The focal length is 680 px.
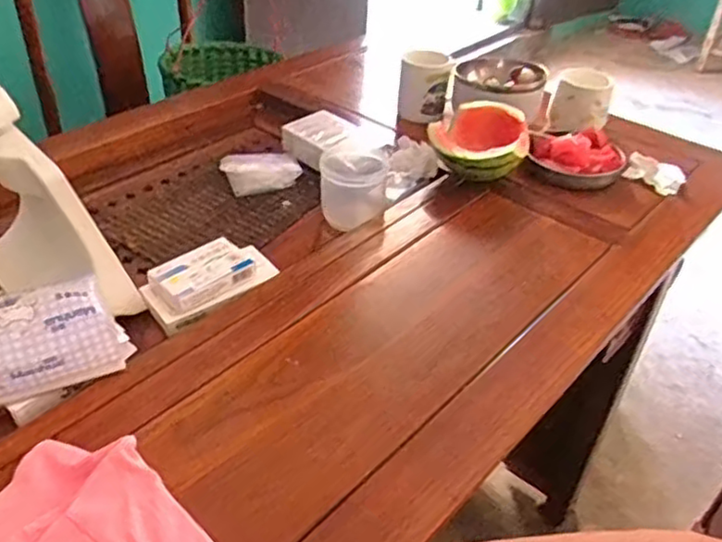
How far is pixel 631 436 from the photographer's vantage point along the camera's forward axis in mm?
1568

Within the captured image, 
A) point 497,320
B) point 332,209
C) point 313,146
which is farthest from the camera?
point 313,146

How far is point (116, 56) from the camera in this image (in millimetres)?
1578

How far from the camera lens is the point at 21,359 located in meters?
0.587

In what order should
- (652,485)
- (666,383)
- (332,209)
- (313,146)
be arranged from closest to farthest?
1. (332,209)
2. (313,146)
3. (652,485)
4. (666,383)

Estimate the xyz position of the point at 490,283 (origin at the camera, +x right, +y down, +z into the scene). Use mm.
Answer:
(146, 15, 765)

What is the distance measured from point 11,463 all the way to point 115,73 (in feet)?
4.073

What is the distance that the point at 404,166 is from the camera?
0.972 m

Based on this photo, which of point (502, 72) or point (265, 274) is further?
point (502, 72)

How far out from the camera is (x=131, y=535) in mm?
492

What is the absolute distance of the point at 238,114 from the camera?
118.1 centimetres

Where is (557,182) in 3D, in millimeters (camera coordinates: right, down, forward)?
(281, -127, 971)

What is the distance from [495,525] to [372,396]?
864mm

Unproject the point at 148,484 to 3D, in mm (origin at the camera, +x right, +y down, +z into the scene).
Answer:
(-166, 166, 524)

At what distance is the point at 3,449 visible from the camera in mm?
572

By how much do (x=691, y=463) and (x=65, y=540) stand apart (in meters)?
1.470

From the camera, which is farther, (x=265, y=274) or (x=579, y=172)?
(x=579, y=172)

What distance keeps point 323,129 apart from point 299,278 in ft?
1.110

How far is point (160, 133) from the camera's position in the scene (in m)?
1.135

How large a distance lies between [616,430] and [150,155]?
1184 millimetres

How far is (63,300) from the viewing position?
2.008 ft

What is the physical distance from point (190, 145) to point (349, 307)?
519 mm
